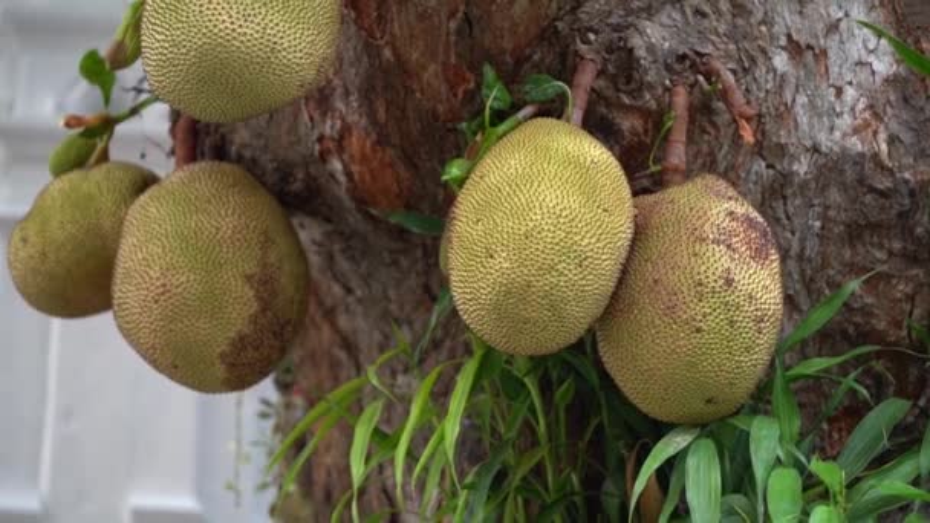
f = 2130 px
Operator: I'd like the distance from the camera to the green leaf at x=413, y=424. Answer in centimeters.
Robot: 279.2 cm
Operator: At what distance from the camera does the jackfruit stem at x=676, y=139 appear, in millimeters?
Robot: 2765 mm
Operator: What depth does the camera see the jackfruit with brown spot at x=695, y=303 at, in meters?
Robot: 2.595 m
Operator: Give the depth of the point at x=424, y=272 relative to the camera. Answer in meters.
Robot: 3.151 m
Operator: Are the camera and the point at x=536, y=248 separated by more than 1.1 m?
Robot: Yes
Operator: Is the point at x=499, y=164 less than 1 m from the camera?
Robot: No
